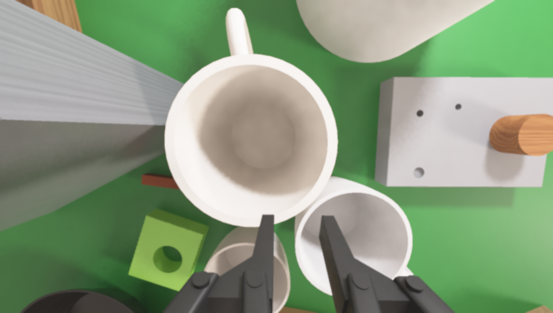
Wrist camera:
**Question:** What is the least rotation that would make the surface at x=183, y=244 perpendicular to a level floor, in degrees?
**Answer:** 90

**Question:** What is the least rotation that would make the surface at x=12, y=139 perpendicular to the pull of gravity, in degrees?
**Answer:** 90

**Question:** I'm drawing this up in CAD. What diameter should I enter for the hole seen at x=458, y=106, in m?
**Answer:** 0.006

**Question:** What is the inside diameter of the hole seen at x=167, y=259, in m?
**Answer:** 0.029

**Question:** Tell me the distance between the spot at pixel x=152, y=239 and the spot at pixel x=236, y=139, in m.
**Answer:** 0.128

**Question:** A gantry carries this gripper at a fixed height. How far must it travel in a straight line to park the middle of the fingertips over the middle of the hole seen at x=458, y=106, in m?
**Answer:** 0.164

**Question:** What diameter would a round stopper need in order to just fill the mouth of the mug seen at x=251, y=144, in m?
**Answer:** 0.078

